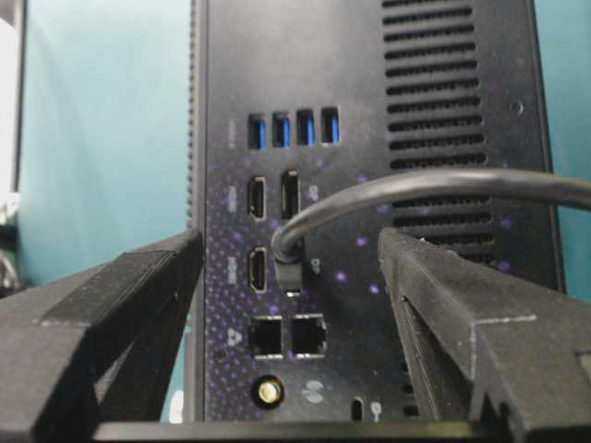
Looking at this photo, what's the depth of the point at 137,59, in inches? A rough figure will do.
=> 17 inches.
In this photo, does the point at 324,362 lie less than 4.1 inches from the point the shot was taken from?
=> No.
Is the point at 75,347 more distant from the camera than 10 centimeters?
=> No.
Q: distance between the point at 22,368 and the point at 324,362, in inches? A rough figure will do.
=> 5 inches.
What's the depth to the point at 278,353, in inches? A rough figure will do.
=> 7 inches.
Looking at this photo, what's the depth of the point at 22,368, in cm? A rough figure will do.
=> 8 centimeters.
